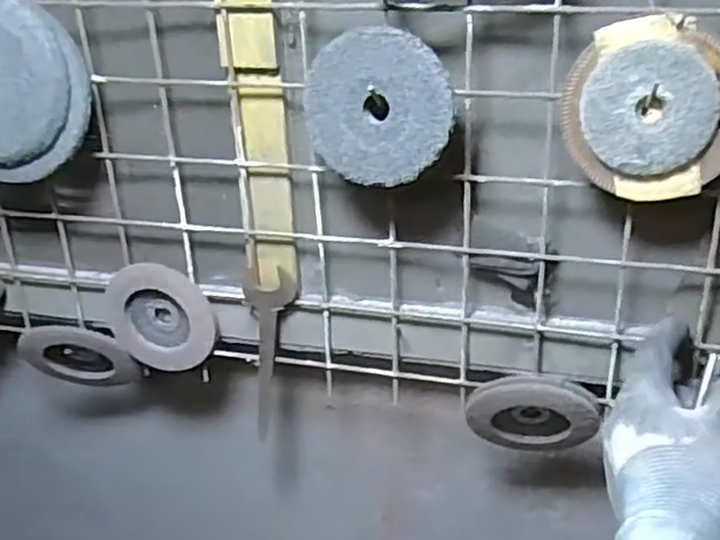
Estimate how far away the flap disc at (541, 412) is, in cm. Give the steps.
Endpoints: (464, 412), (600, 412)
Actual span ≈ 10.4 cm
Apparent span = 600 - 464 = 136 px
Focal length ≈ 710 px
Distance = focal length × actual span / apparent span = 710 × 10.4 / 136 = 54.3 cm
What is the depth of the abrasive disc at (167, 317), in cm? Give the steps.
Endpoints: (104, 315), (215, 316)
Actual span ≈ 9.1 cm
Apparent span = √((215 - 104)² + (316 - 315)²) = 111 px
Distance = focal length × actual span / apparent span = 710 × 9.1 / 111 = 58.2 cm
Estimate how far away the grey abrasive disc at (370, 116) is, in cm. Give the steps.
Endpoints: (380, 25), (380, 187)
Actual span ≈ 10.3 cm
Apparent span = 187 - 25 = 162 px
Distance = focal length × actual span / apparent span = 710 × 10.3 / 162 = 45.1 cm
